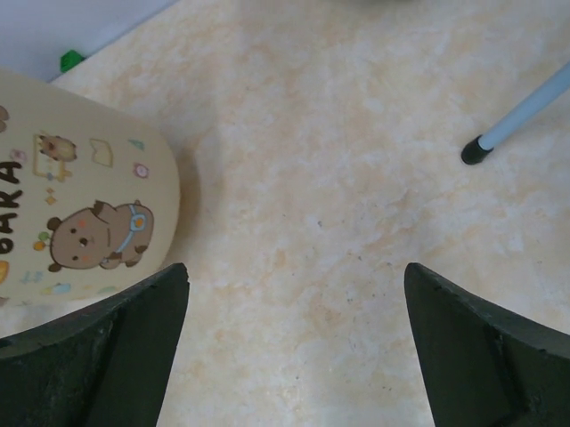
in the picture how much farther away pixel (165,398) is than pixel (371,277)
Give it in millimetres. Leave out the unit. 91
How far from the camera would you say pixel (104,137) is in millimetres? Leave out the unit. 344
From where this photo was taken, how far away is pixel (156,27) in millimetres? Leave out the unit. 606
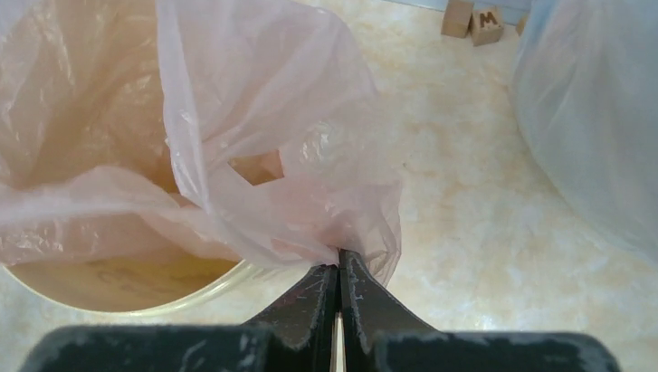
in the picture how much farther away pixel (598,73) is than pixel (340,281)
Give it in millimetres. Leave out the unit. 84
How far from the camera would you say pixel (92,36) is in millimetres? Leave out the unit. 289
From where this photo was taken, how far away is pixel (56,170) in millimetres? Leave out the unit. 297
